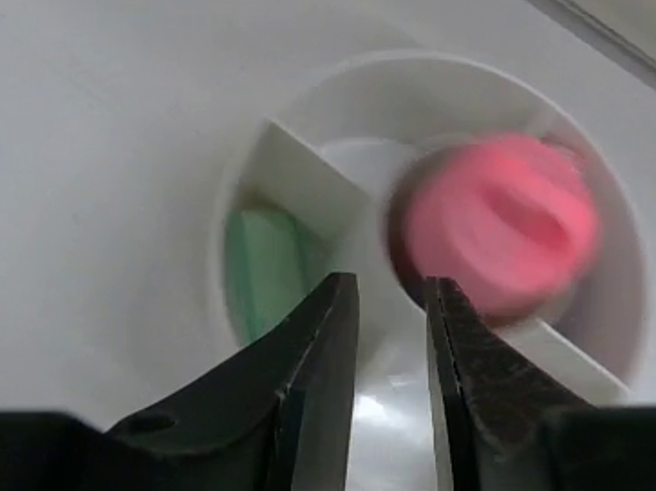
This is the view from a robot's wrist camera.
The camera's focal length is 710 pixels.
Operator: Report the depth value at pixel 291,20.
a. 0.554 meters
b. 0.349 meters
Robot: b
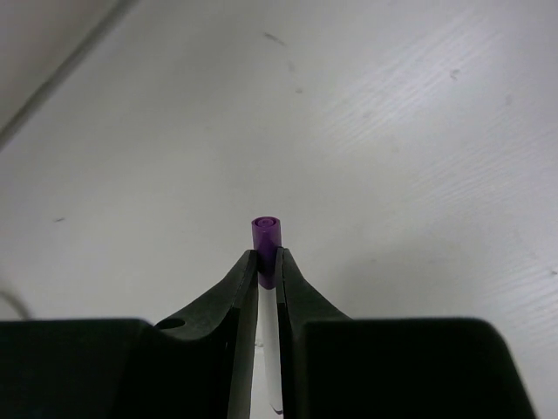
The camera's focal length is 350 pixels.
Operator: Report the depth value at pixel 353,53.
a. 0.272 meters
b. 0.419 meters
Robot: a
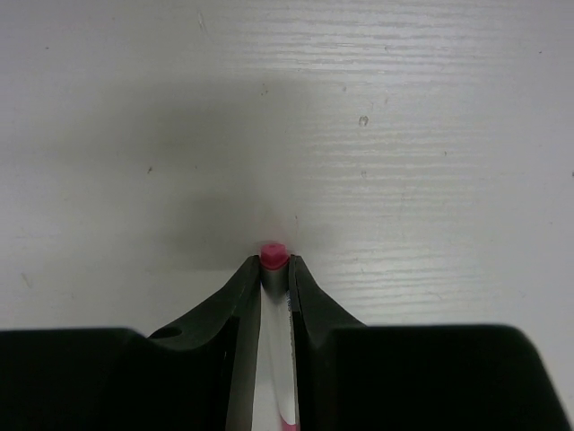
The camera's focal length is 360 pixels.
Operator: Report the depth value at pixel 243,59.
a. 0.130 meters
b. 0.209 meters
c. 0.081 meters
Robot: a
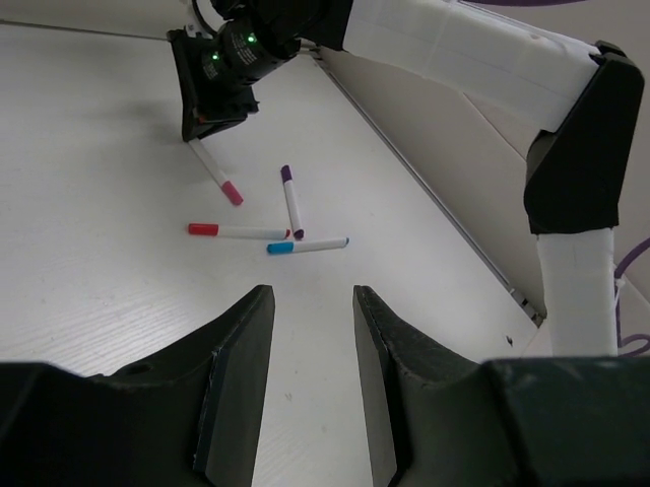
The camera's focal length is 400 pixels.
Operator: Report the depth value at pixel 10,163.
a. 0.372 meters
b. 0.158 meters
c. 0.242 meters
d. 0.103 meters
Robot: a
